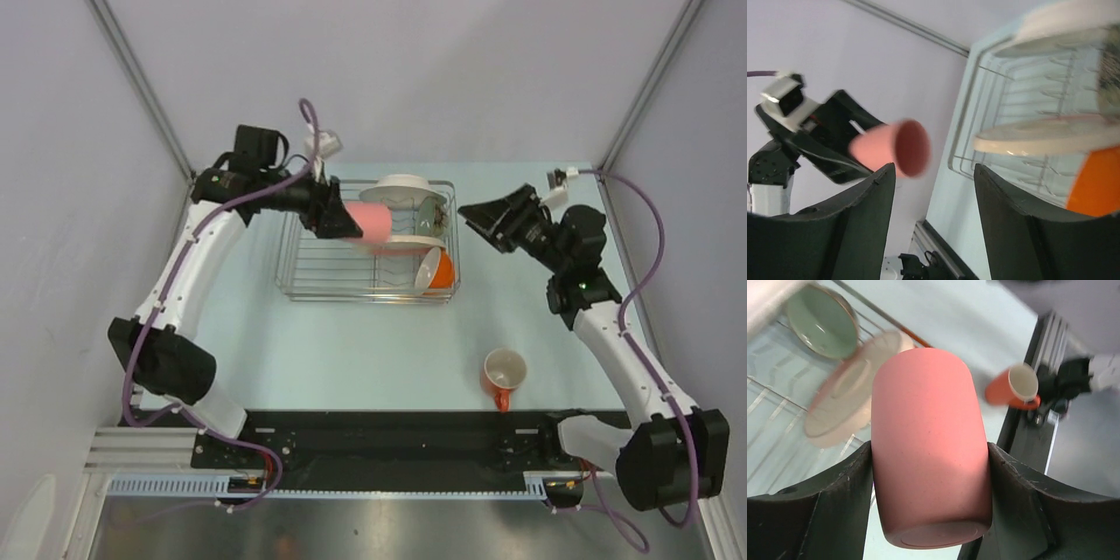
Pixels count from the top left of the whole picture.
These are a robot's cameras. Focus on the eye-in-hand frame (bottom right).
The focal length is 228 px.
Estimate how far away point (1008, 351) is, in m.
0.629
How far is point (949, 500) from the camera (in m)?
0.101
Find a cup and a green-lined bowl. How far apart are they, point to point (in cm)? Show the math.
Cup: at (928, 437), depth ≈ 11.2 cm
Green-lined bowl: at (823, 321), depth ≈ 34.0 cm
Offset in the image plane ≈ 23.1 cm
Depth offset = 34.0 - 11.2 = 22.8 cm
Distance = sqrt(offset in the image plane^2 + depth offset^2) = sqrt(23.1^2 + 22.8^2) = 32.5 cm
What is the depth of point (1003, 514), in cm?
11.4
